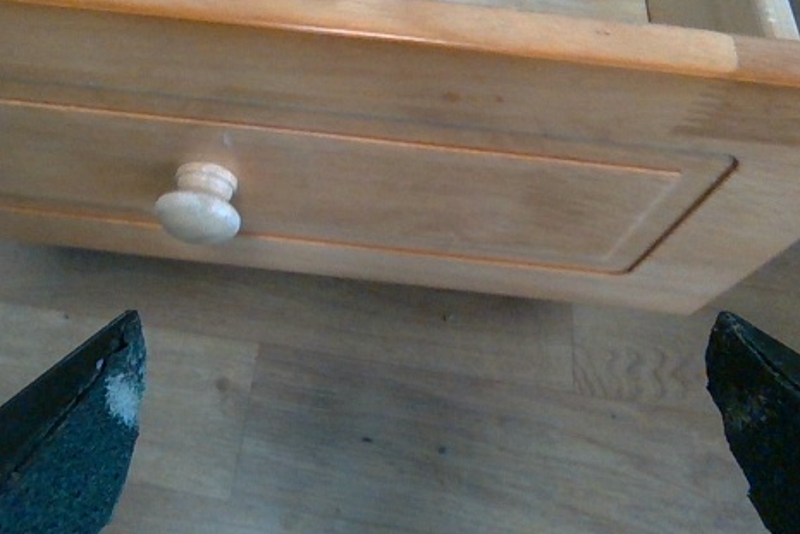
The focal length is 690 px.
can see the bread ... no
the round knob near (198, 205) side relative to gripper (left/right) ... left
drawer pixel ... (324, 185)
